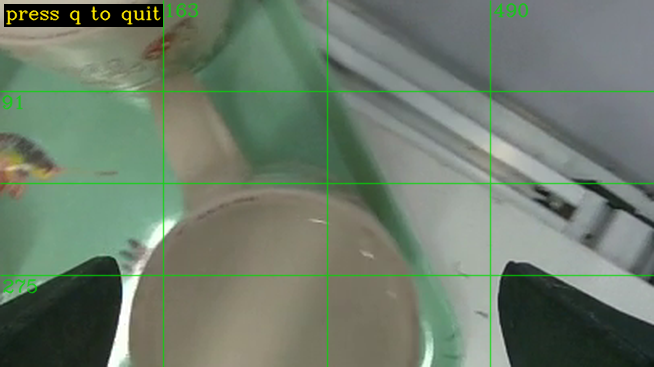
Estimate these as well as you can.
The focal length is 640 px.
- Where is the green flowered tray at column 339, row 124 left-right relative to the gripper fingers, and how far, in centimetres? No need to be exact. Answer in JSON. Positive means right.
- {"right_cm": 1}
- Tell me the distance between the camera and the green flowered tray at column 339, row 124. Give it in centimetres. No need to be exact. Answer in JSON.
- {"estimate_cm": 29}
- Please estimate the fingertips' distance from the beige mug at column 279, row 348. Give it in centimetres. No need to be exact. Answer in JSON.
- {"estimate_cm": 2}
